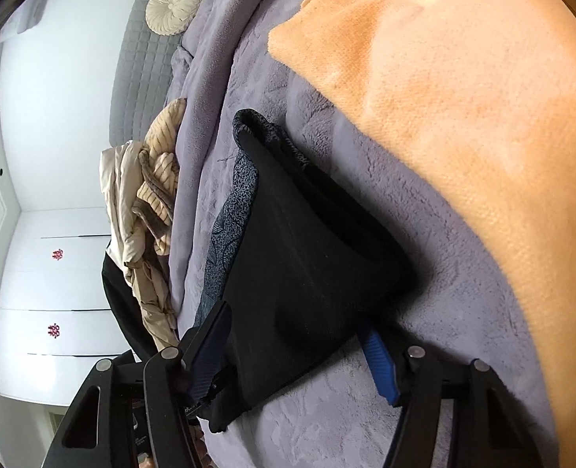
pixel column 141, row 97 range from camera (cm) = 106
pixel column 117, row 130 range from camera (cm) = 118
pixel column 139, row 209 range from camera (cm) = 52
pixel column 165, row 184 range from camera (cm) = 50
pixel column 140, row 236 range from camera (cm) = 57
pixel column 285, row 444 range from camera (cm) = 15
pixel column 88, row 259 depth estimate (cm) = 142
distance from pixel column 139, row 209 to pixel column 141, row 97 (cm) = 104
